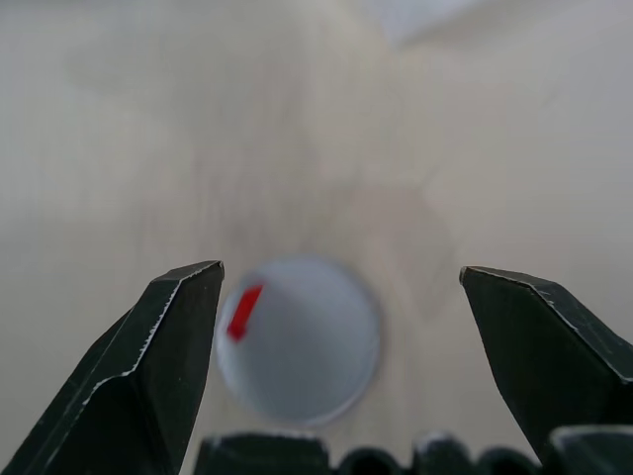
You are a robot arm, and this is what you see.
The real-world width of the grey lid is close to 5 cm.
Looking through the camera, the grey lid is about 12 cm away.
